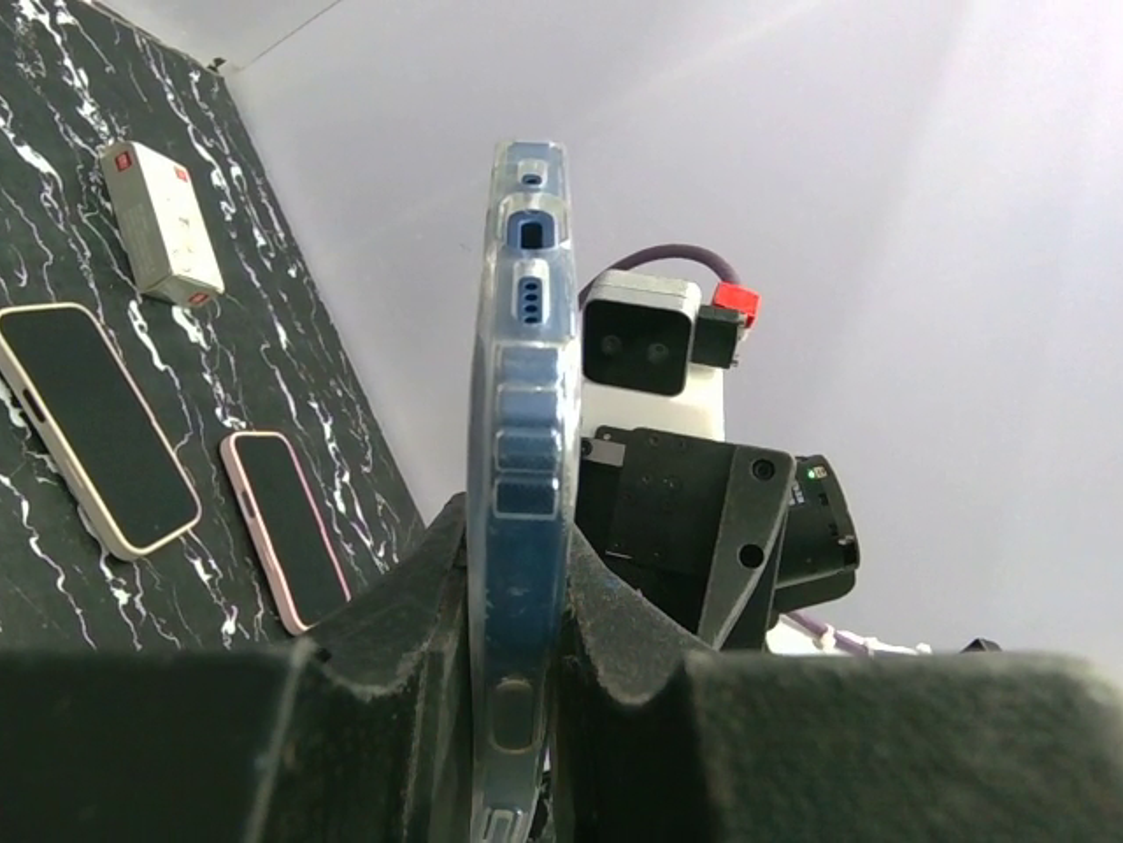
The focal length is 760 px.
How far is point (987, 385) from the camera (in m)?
0.688
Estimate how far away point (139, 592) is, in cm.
41.9
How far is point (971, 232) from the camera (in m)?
0.673
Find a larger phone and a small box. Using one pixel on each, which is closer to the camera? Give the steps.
Larger phone: at (48, 346), depth ≈ 41.7 cm
Small box: at (151, 194), depth ≈ 53.3 cm
Compare the depths: 41.7 < 53.3
Answer: larger phone
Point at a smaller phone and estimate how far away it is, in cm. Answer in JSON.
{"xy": [276, 501], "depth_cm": 55.4}
